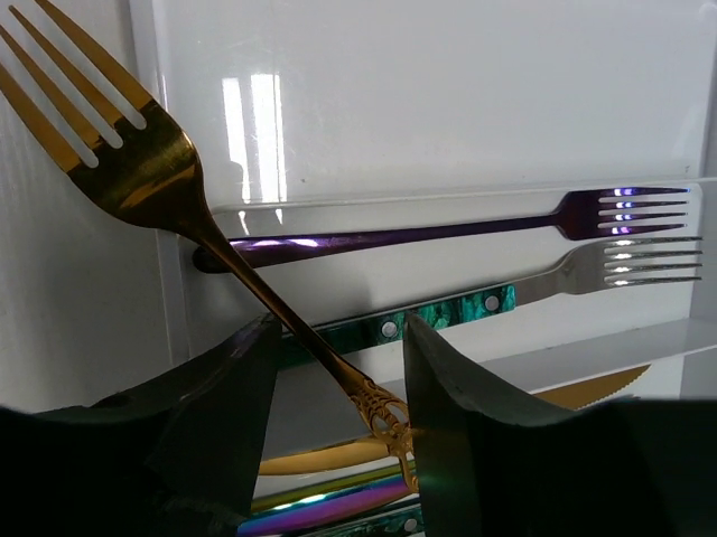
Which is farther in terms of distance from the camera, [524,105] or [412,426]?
[524,105]

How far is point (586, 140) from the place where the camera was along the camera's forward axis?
199 millimetres

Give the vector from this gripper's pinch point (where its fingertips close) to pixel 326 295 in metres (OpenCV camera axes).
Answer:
(-0.006, -0.009, 0.019)

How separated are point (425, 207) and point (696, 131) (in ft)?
0.522

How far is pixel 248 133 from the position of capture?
0.493 ft

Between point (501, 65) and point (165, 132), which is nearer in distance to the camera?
point (165, 132)

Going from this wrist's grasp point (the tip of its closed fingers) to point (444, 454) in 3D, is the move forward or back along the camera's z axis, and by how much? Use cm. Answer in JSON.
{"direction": "back", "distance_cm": 7.0}

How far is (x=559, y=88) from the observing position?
18.9cm

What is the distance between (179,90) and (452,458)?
0.444 ft

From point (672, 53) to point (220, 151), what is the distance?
216 millimetres

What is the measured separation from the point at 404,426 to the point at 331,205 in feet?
0.277

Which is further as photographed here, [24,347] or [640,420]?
[24,347]

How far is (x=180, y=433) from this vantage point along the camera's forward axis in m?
0.068

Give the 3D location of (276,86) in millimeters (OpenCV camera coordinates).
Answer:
(-29, -65, 151)

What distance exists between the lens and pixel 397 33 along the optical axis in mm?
161

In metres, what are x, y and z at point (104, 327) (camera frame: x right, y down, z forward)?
(-0.086, 0.018, 0.148)

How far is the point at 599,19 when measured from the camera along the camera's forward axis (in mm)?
190

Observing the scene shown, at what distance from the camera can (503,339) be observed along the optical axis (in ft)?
0.660

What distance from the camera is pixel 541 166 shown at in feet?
0.632

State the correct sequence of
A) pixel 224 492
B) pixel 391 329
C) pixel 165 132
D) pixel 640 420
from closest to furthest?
pixel 640 420, pixel 224 492, pixel 165 132, pixel 391 329

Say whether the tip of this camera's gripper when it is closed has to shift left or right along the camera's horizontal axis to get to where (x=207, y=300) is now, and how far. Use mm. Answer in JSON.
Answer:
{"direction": "left", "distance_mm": 47}

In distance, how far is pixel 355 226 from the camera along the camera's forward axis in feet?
0.551

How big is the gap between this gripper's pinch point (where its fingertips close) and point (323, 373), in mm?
30

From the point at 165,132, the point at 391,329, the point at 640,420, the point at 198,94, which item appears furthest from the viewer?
the point at 391,329

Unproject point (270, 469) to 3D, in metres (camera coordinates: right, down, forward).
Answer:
(-0.031, 0.068, 0.152)

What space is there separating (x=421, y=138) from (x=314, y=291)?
0.073 m

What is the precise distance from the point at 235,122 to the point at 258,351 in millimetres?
80
